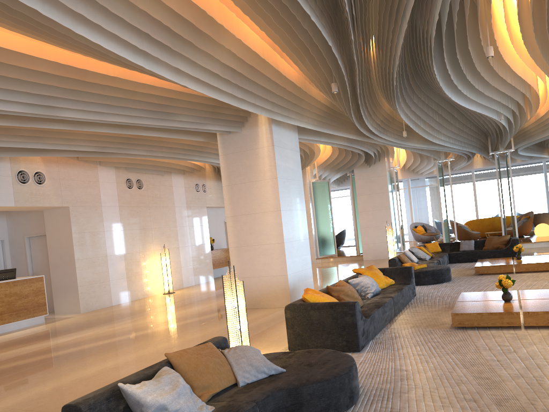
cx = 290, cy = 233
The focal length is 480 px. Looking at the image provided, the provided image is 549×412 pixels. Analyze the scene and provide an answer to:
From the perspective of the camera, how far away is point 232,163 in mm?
9506

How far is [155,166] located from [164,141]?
345cm

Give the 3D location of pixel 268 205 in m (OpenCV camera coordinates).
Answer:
(-0.44, -0.54, 9.22)

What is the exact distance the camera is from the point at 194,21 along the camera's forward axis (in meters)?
5.21

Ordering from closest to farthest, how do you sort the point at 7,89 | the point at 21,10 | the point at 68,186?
the point at 21,10, the point at 7,89, the point at 68,186

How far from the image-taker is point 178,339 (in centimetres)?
728

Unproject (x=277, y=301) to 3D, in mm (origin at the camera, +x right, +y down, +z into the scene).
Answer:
(-253, 1317, 9247)

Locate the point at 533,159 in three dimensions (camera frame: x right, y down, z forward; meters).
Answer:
(11.32, -3.44, 22.17)

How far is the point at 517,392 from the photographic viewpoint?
378 centimetres

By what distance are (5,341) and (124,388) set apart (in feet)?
23.3

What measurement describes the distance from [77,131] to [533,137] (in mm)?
13331

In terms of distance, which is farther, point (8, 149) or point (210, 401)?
point (8, 149)

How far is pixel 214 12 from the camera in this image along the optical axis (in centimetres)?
531

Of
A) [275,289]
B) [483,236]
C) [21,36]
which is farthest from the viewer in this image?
[483,236]

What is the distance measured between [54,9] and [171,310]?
7309 mm

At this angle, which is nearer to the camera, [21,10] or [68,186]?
[21,10]

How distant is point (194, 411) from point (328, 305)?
267 centimetres

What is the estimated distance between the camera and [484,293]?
7170 millimetres

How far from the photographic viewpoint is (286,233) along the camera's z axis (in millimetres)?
9227

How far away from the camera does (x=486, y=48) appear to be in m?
6.36

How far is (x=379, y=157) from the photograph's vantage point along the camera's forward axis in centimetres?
1768

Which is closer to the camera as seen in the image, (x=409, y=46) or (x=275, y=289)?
(x=409, y=46)

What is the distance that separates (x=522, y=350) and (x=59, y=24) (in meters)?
5.57
